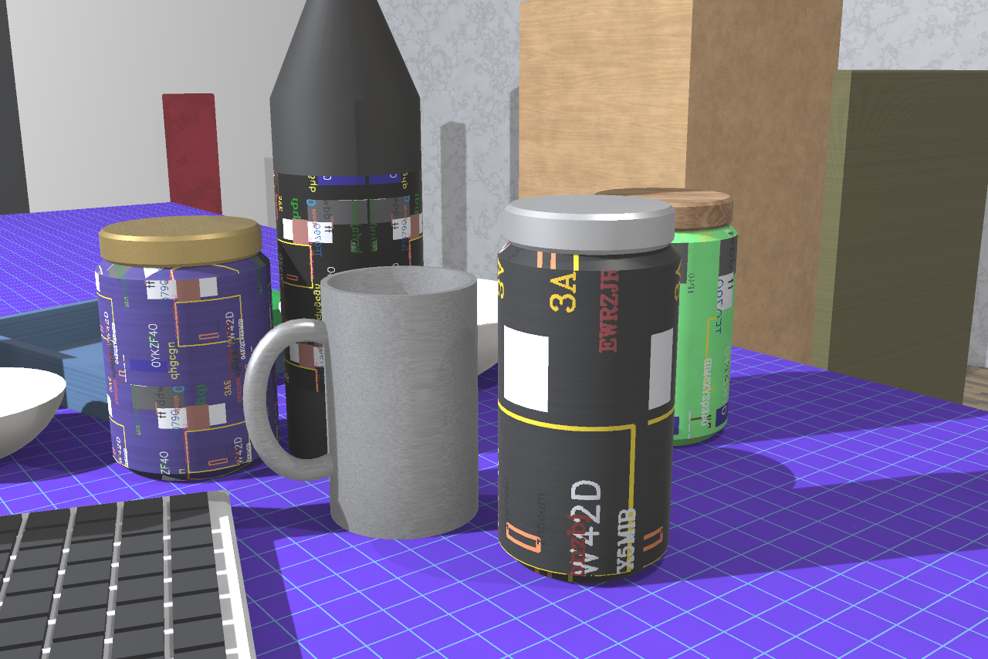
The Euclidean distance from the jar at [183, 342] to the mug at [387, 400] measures 12.1cm.
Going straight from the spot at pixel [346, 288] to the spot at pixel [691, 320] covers 18.3cm.
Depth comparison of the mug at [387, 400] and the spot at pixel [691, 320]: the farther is the spot at pixel [691, 320].
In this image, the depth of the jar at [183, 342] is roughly 48.7cm.
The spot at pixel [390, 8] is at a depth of 417.4cm.
